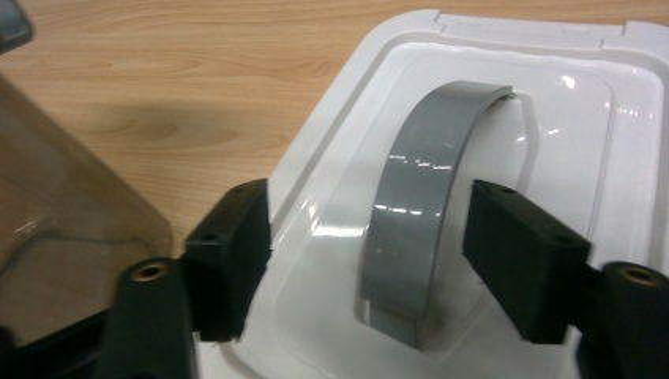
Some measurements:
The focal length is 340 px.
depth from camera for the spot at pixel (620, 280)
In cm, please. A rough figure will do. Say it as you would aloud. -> Six centimetres.
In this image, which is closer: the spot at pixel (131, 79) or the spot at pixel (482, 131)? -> The spot at pixel (482, 131).
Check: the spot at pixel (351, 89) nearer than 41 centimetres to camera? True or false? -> True.
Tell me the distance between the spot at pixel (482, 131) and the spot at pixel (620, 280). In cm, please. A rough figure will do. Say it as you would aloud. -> Twelve centimetres.
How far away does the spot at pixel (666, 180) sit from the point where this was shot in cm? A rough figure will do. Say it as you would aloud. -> Fourteen centimetres.
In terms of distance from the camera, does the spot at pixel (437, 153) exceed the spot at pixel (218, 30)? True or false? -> False.
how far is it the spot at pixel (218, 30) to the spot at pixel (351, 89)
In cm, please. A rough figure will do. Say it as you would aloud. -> Fifteen centimetres.
